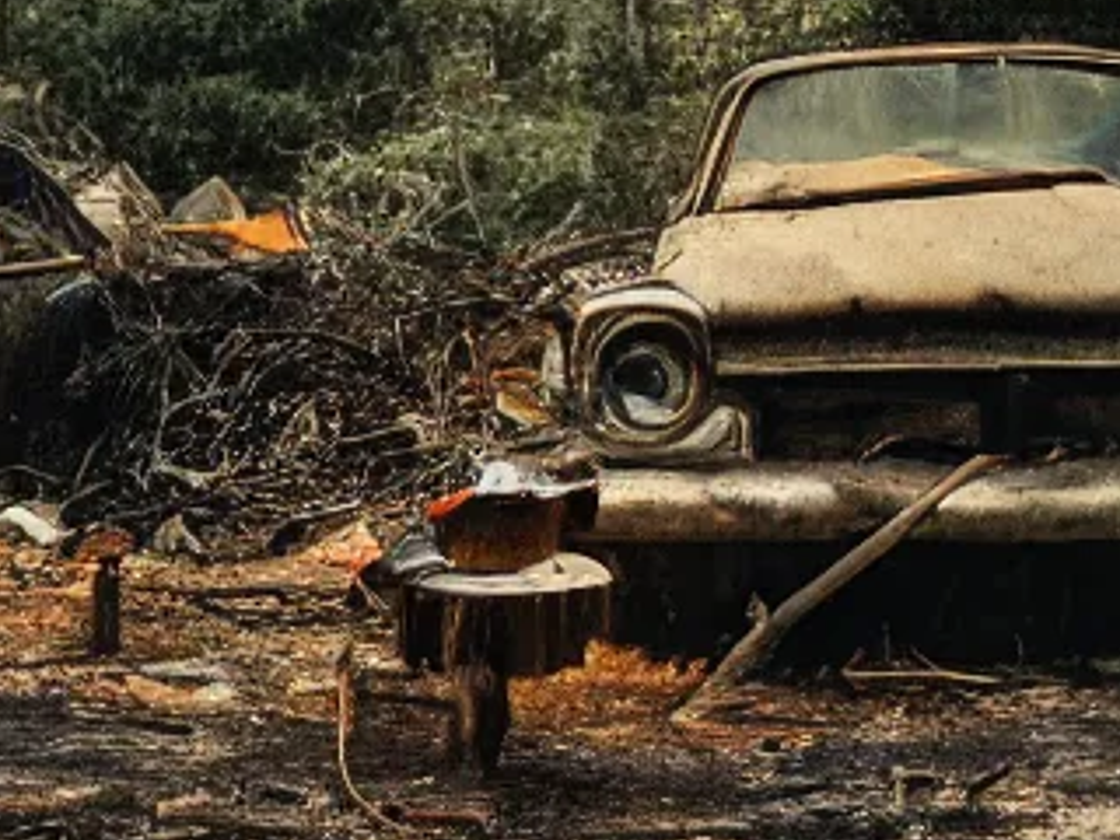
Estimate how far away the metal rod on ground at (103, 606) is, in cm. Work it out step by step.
Endpoints: (106, 555), (104, 658)
True size ≈ 27.7 cm
Size in pixels = √((106 − 104)² + (658 − 555)²) = 103 px
Focal length ≈ 2090 px
Depth = focal length × true size ÷ size in pixels = 2090 × 27.7 ÷ 103 = 562.1 cm
